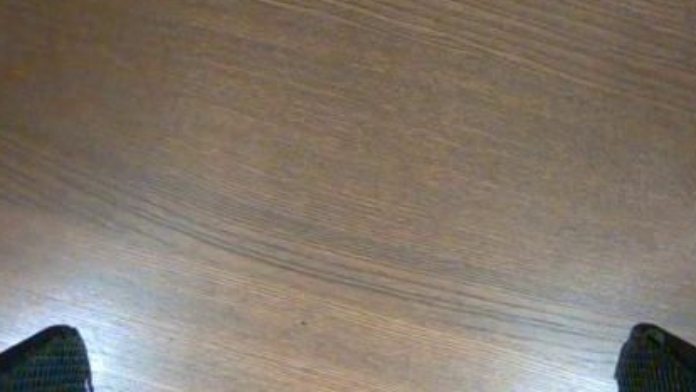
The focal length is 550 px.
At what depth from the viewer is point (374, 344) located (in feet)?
1.215

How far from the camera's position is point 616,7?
12.38 inches

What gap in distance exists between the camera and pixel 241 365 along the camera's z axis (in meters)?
0.382

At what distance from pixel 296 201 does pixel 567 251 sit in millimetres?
176

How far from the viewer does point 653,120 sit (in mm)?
326

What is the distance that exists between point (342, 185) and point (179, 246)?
0.384 feet

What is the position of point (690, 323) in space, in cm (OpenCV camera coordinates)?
(22.0, 8.2, 34.9)

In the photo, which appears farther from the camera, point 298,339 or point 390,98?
point 298,339

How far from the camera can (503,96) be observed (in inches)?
13.02

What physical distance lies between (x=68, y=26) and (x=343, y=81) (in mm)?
181

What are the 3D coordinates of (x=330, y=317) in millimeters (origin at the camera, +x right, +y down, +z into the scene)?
(-12, 80, 369)

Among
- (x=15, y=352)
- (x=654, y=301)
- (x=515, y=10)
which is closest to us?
(x=15, y=352)

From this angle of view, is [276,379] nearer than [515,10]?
No

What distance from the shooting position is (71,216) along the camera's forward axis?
37.1 cm

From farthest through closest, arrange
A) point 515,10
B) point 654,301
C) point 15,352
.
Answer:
point 654,301, point 515,10, point 15,352

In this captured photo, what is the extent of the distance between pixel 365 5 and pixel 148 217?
0.197m

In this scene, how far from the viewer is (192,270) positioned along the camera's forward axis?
1.217 ft

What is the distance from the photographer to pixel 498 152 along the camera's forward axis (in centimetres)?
33.8

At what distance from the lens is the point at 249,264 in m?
0.367

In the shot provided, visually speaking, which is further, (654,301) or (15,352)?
(654,301)

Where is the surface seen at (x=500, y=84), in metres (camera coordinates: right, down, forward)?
(0.093, -0.068, 0.329)

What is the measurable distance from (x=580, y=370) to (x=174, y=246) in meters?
0.281

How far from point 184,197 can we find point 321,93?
11.4 cm
